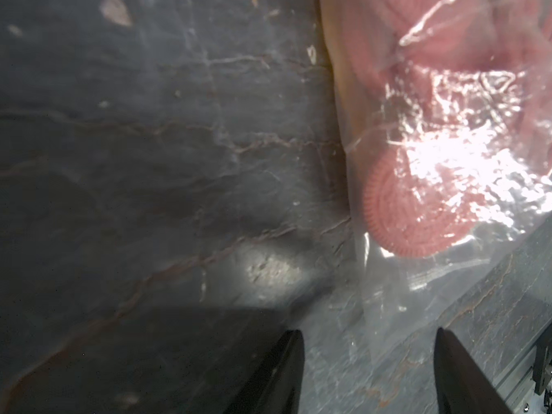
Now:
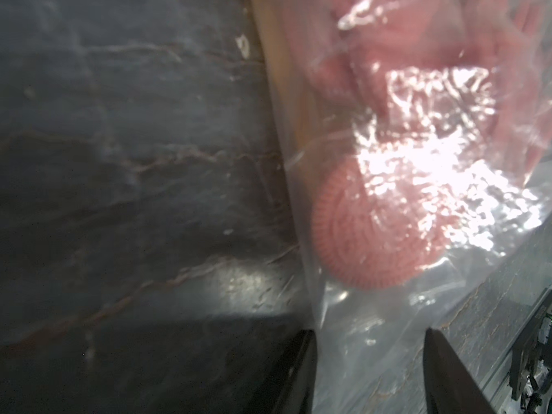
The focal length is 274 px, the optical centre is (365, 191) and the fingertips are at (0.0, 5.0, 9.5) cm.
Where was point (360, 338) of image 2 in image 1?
[394, 303]
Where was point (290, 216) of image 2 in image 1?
[344, 192]
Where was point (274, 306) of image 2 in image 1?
[327, 268]
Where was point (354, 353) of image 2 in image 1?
[387, 317]
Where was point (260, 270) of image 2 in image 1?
[318, 237]
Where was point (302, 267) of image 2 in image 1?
[352, 235]
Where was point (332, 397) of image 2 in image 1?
[370, 355]
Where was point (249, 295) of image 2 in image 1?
[309, 256]
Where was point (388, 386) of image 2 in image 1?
[416, 355]
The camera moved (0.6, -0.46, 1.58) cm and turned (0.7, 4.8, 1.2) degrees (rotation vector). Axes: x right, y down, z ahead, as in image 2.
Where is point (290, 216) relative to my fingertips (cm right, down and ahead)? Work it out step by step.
Match in image 1: (344, 192)
Lens distortion: small
Without the rotation = (344, 192) rotated by (-0.7, -4.8, -1.2) degrees = (321, 196)
Parallax in x = 321 - 290 = 31 px
Pixels from centre = 321 - 365 = -44 px
Depth = (focal length · move right - pixels from centre · move ahead) / parallax = (274 · 0.6 - (-44) · 1.58) / 31 = (164.4 - (-69.52)) / 31 = 233.92 / 31 = 7.5 cm
Right of the camera = (x - centre x) · depth / focal length = (290 - 365) · 7.5 / 274 = -2.1 cm
Down from the camera = (y - centre y) · depth / focal length = (216 - 191) · 7.5 / 274 = 0.7 cm
Offset = (right, down, depth) - fingertips = (-2.1, 0.7, 7.5) - (0.0, 5.0, 9.5) = (-2.1, -4.3, -2.0) cm
If I closed now, would that point be between the fingertips? no
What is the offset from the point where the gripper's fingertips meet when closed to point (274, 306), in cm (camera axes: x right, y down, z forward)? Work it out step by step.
Match in image 1: (327, 268)
Lens distortion: small
Without the rotation = (327, 268) rotated by (-0.7, -4.8, -1.2) degrees = (305, 274)
Parallax in y = 274 - 306 = -32 px
Pixels from centre = 274 - 191 = 83 px
Depth = (focal length · move down - pixels from centre · move ahead) / parallax = (274 · (-0.46) - 83 · 1.58) / (-32) = (-126.04 - 131.14) / (-32) = -257.18 / (-32) = 8.0 cm
Right of the camera ≈ -2.7 cm
Down from the camera ≈ 3.2 cm
Offset = (right, down, depth) - fingertips = (-2.7, 3.2, 8.0) - (0.0, 5.0, 9.5) = (-2.7, -1.8, -1.5) cm
If I closed now, would that point be between the fingertips? no
